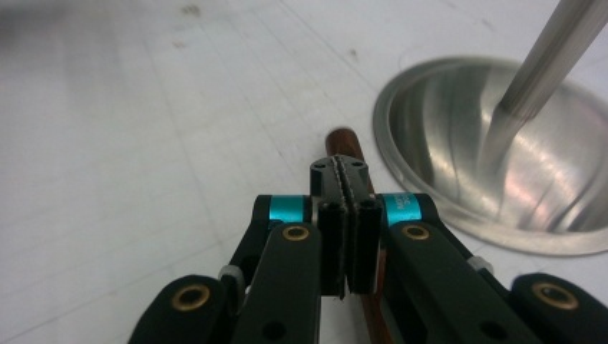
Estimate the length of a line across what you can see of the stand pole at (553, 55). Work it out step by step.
Physical size ≈ 1.9 cm
Edge pixels: (536, 42), (571, 68)
Size in the image = sqrt((571 - 536)^2 + (68 - 42)^2) = 44 px
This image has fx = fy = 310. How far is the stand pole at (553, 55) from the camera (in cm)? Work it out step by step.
Distance = focal length * physical size / size in the image = 310 * 1.9 / 44 = 13.4 cm
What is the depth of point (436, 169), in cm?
15.8
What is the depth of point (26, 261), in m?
0.142
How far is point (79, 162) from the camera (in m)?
0.177
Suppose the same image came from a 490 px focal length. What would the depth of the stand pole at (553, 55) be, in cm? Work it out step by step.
Distance = focal length * physical size / size in the image = 490 * 1.9 / 44 = 21.2 cm
